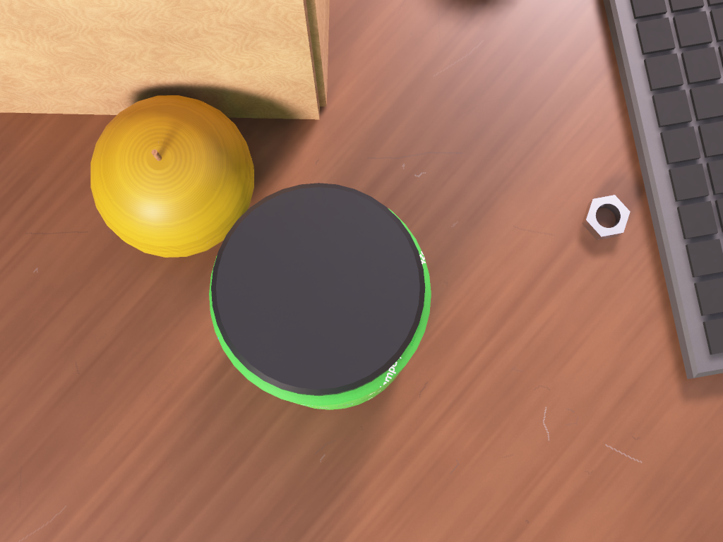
the nut how wide -> Something like 2 cm.
Camera-wise, the jar or the nut, which is closer? -> The jar is the nearer one.
